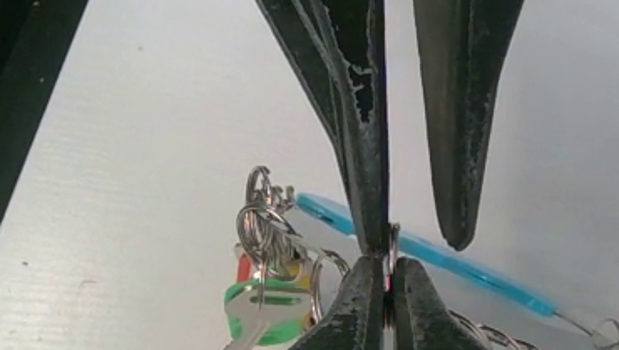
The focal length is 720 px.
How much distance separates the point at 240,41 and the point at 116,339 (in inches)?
6.08

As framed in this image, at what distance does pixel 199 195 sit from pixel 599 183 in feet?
0.59

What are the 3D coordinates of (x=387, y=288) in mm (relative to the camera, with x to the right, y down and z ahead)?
(14, 20, 125)

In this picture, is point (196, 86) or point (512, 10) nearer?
point (512, 10)

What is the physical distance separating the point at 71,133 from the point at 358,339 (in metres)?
0.26

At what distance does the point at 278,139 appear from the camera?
0.33 meters

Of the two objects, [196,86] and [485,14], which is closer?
[485,14]

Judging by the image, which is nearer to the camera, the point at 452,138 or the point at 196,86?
the point at 452,138

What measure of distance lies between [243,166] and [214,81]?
0.161 feet

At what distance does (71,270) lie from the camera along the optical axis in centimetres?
29.3

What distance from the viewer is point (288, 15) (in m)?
0.18

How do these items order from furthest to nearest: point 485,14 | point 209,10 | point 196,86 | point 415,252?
point 209,10 → point 196,86 → point 415,252 → point 485,14

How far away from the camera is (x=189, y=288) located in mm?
290

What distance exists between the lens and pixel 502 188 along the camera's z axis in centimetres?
31.9

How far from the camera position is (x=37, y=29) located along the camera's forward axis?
0.37 metres

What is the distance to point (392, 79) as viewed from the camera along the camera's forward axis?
35.0 centimetres

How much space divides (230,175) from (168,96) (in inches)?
2.02

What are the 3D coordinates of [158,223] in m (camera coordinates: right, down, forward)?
(-0.061, 0.020, 0.305)

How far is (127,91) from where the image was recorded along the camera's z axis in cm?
34.0

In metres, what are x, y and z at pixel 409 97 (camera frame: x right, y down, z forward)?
(0.049, -0.037, 0.345)

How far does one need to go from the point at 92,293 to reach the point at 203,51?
128mm

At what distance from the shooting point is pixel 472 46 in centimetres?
13.7

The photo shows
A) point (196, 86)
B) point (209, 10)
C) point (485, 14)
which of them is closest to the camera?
point (485, 14)
